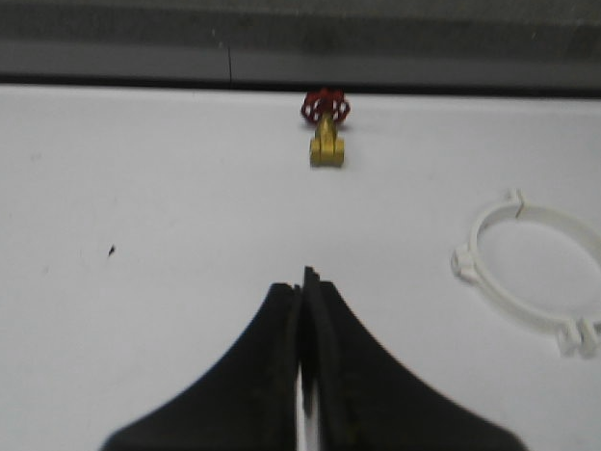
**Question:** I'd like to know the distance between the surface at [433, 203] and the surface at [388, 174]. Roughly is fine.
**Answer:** Approximately 5 cm.

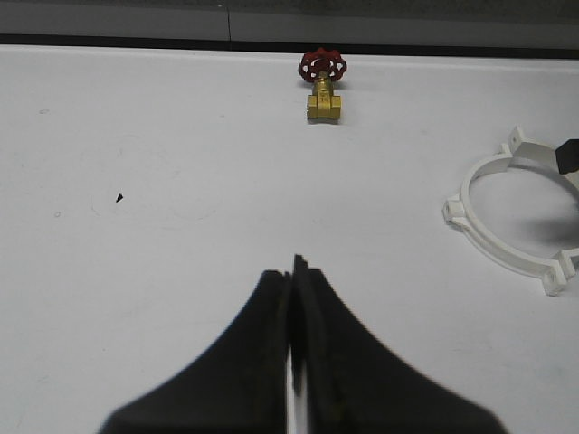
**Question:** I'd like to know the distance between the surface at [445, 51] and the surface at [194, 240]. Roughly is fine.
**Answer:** Approximately 39 cm.

